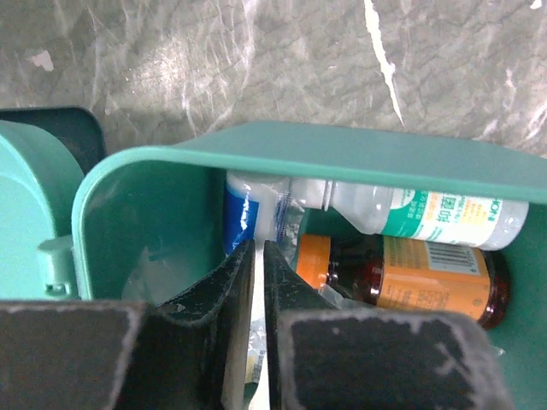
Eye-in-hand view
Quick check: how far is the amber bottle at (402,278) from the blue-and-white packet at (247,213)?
approximately 0.078 m
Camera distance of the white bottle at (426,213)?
approximately 0.142 m
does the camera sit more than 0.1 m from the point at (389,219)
yes
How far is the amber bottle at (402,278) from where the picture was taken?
approximately 0.155 m
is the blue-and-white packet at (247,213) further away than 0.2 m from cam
no
